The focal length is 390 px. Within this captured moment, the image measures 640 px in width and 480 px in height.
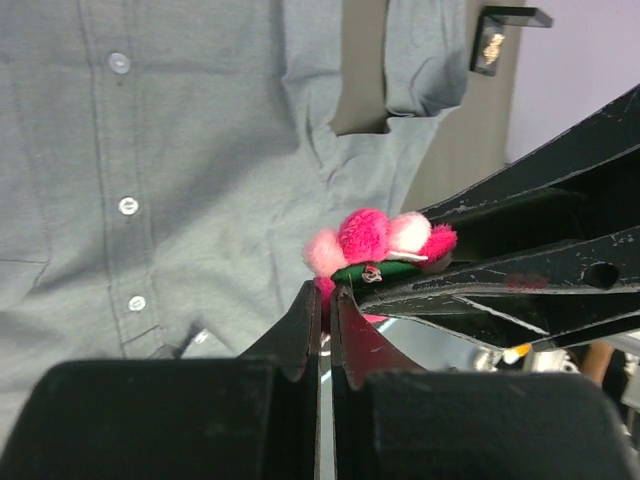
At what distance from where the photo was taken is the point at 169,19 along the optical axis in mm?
248

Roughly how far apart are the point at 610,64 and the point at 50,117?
0.717m

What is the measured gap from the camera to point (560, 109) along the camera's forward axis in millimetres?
651

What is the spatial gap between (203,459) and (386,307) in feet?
0.407

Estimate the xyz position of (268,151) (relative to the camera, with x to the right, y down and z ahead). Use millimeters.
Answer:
(-45, -71, 312)

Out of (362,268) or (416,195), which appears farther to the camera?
(416,195)

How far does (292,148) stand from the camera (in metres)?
0.320

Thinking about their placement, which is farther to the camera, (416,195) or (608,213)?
(416,195)

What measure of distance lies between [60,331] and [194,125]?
166mm

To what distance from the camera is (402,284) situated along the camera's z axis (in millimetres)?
138

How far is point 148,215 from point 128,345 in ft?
0.331

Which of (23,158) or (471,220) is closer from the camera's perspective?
(471,220)

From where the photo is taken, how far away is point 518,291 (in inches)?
5.02

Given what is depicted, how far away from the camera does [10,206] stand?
21.1 cm

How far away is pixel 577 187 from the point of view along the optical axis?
5.49 inches

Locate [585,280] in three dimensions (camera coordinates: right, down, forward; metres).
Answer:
(0.081, 0.012, 0.120)

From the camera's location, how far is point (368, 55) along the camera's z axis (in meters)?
0.393

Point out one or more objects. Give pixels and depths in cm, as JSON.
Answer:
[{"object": "shirt", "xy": [179, 149], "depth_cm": 27.8}]
